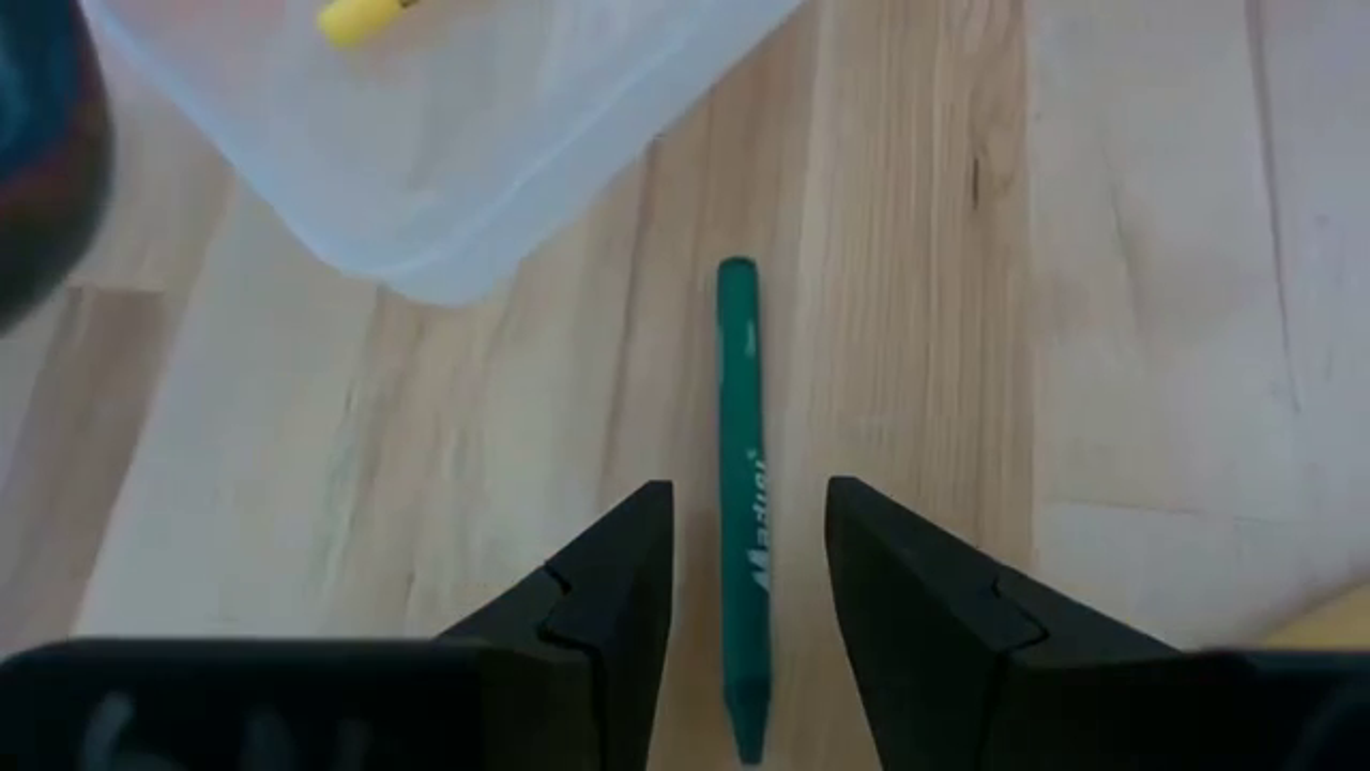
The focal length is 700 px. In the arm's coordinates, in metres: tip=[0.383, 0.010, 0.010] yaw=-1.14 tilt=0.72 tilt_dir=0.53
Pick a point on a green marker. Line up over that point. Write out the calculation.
Green marker: at (741, 485)
Going straight down, the gripper lands at: (755, 529)
Offset right in the image ≈ -0.002 m
Offset up in the image ≈ 0.008 m
Image right, in the arm's axes = (cos(yaw), sin(yaw)) = (cos(-1.14), sin(-1.14)) = (0.418, -0.909)
Image up, in the arm's axes = (-sin(yaw), cos(yaw)) = (0.909, 0.418)
Move = offset right * image right + offset up * image up = -0.002 * (0.418, -0.909) + 0.008 * (0.909, 0.418) = (0.006, 0.005) m
Target = tip + move = (0.383, 0.010) + (0.006, 0.005) = (0.389, 0.015) m
Distance to move = sqrt(0.006^2 + 0.005^2) = 0.008 m
Lined up before moving (within 0.02 m)? 0.008 < 0.02, so yes
